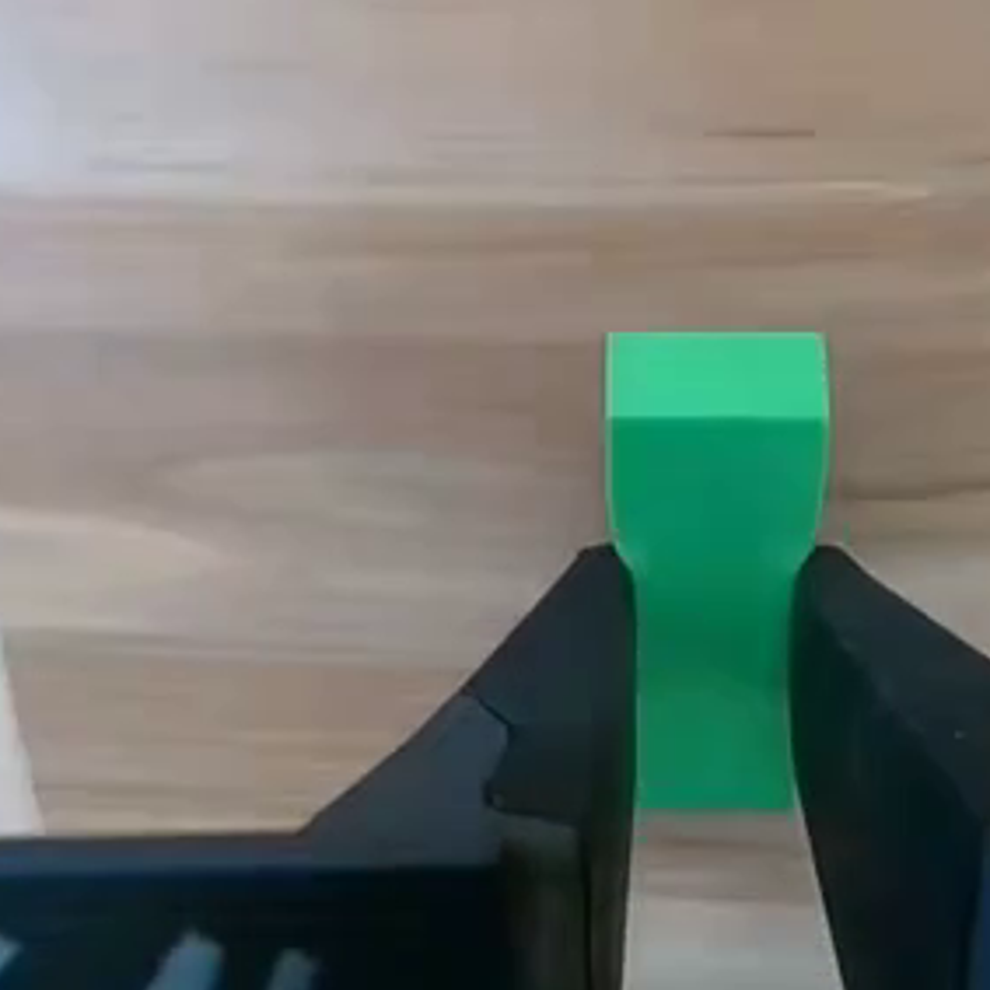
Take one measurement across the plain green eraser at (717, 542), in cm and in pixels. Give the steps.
Actual size ≈ 4.6 cm
Opposite edges: (717, 334), (717, 809)
Size in pixels = 809 - 334 = 475 px
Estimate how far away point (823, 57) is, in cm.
10.4
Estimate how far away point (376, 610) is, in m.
0.13
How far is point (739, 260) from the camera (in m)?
0.11
